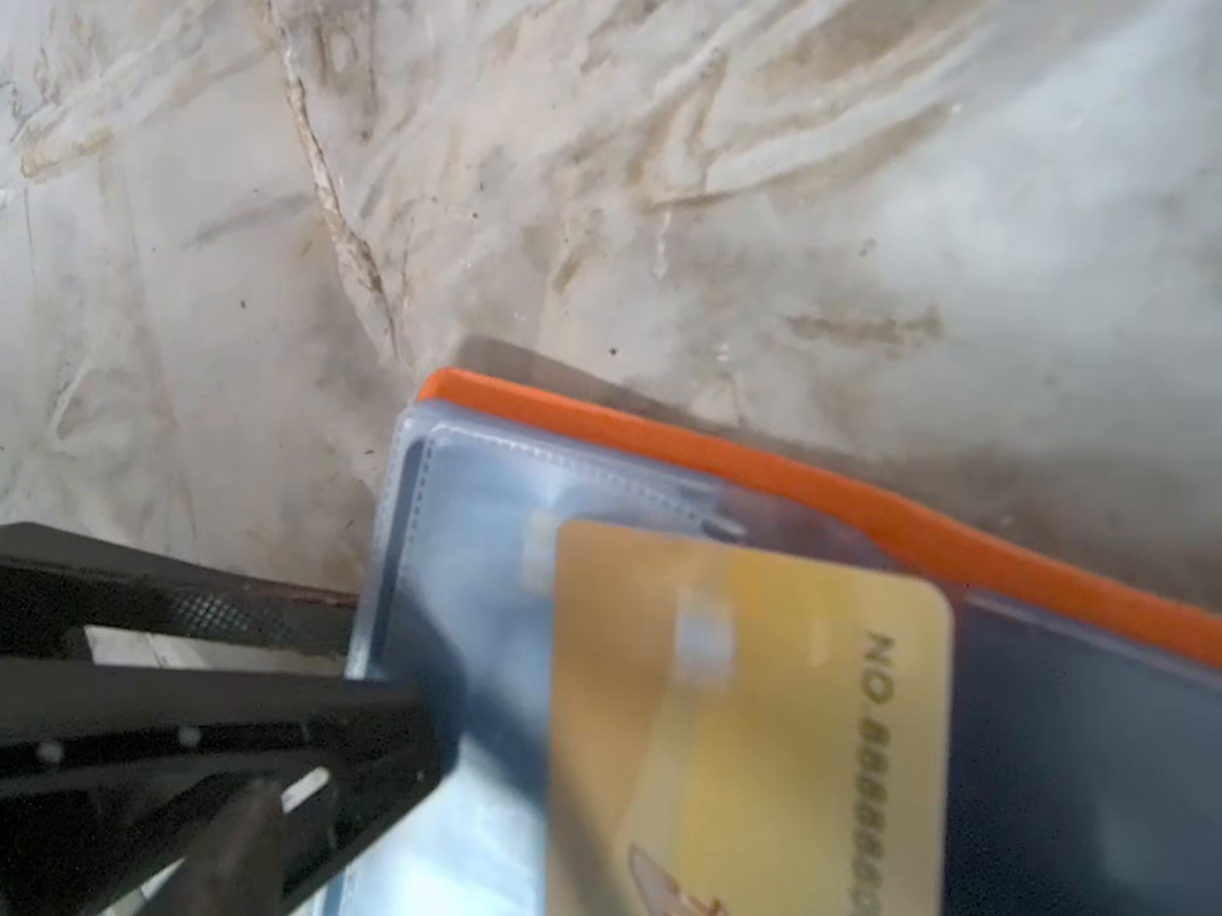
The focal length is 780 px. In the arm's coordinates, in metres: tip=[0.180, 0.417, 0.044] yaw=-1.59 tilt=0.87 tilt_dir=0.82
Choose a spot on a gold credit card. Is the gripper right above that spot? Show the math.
Gold credit card: at (745, 674)
Going straight down, the gripper lands at: (575, 803)
Gap right in the image ≈ 0.028 m
Gap up in the image ≈ 0.022 m
Image right, in the arm's axes = (cos(yaw), sin(yaw)) = (cos(-1.59), sin(-1.59)) = (-0.019, -1.000)
Image up, in the arm's axes = (-sin(yaw), cos(yaw)) = (1.000, -0.019)
Move = gap right × image right + gap up × image up = 0.028 × (-0.019, -1.000) + 0.022 × (1.000, -0.019) = (0.021, -0.028) m
Target = tip + move = (0.180, 0.417) + (0.021, -0.028) = (0.201, 0.389) m
Distance to move = √(0.021² + (-0.028)²) = 0.035 m
Lined up (within 0.02 m)? 0.035 ≥ 0.02, so no
